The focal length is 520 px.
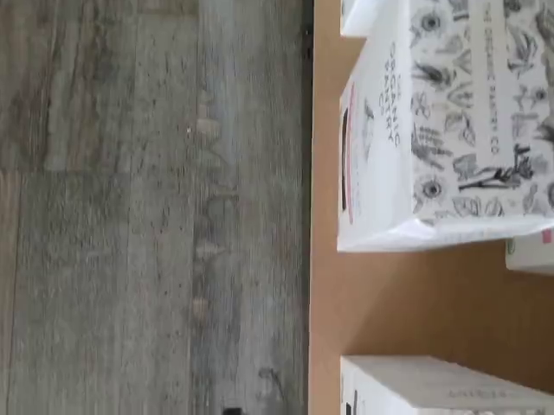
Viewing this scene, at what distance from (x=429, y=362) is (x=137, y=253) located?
0.821 ft

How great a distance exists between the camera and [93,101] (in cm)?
45.6

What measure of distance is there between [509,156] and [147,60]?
35.3 centimetres

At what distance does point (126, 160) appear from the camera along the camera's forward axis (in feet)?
1.480

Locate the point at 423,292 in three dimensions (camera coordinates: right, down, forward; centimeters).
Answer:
(10.2, 5.5, 38.3)

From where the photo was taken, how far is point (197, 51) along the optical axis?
47.1 cm

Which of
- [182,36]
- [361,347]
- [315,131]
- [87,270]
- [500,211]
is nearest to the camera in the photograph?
[500,211]

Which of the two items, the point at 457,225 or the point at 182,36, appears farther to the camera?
the point at 182,36

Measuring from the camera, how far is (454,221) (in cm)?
20.4

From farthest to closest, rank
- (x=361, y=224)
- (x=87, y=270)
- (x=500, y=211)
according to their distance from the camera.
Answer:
(x=87, y=270), (x=361, y=224), (x=500, y=211)

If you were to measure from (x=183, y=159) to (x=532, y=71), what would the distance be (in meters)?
0.308

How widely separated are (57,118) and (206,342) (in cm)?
23.0

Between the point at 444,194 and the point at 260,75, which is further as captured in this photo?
the point at 260,75

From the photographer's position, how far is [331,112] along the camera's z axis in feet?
1.320

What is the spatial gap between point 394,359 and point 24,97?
371 mm

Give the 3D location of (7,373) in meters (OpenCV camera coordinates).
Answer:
(-0.222, 0.126, 0.420)

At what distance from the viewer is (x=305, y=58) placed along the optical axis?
47.9 centimetres

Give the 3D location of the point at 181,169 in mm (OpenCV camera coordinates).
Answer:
(-90, -42, 454)

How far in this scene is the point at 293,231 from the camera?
45.6cm

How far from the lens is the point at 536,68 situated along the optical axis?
8.40 inches

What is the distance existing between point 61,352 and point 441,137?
1.165 ft

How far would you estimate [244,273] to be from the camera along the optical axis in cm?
44.7

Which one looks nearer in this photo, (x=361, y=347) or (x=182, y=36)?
(x=361, y=347)
